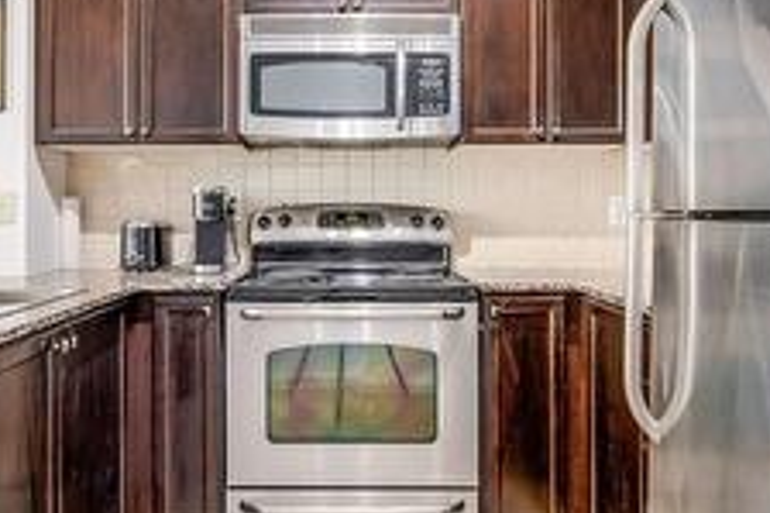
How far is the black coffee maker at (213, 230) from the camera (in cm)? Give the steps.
Edges: (213, 186), (213, 274)
Real span ≈ 30.9 cm
Apparent span = 274 − 186 = 88 px
Focal length ≈ 930 px
Distance from the camera = focal length × real span ÷ apparent span = 930 × 30.9 ÷ 88 = 326.6 cm
